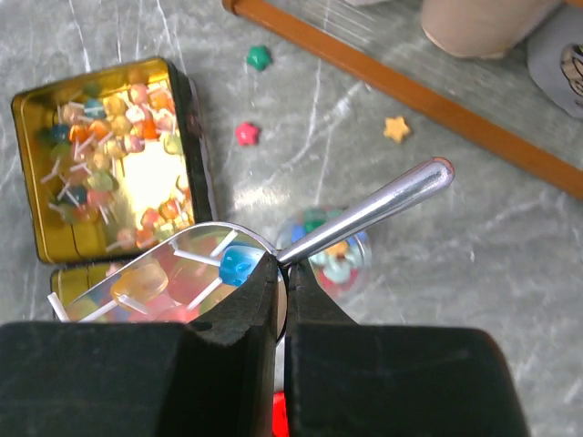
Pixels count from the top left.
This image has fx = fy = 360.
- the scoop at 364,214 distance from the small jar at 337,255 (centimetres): 20
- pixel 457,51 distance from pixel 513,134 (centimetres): 9
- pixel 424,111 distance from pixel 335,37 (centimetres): 12
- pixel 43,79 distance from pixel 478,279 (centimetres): 51
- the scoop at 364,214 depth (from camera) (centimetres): 11
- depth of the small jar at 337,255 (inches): 12
